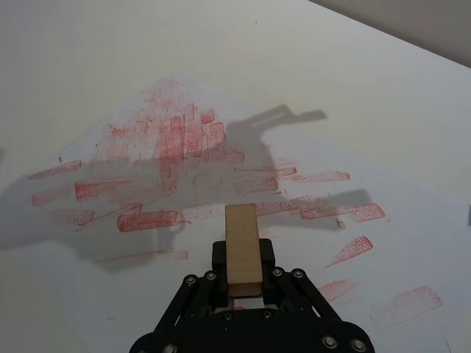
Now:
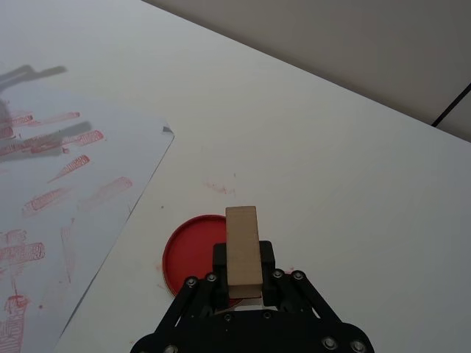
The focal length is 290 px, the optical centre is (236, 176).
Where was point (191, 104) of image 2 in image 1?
out of view
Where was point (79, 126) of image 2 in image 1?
[353, 194]
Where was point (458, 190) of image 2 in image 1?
out of view
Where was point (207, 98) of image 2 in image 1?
out of view
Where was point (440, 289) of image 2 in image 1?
out of view
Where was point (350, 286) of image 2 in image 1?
out of view
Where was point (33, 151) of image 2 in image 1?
[302, 217]
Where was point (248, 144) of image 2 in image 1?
out of view
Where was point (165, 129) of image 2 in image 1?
out of view
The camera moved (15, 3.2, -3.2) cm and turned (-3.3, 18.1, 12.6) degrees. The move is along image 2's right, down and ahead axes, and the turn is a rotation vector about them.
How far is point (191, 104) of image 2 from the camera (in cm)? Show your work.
Match in image 1: out of view, so can't triangulate
Depth by eye: about 27.5 cm
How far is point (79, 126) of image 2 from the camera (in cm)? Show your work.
Match in image 1: (353, 194)
Lens distortion: small
Corrected for the turn = (353, 194) rotated by (3.3, -18.1, -12.6) degrees = (256, 162)
Shift in x = 256 - 79 = 177 px
Pixels from centre = 256 - 236 = 20 px
Depth = (focal length * move right - pixels from centre * move ahead) / shift = (290 * 15 - 20 * (-3.2)) / 177 = (4350 - (-64)) / 177 = 4414 / 177 = 24.9 cm
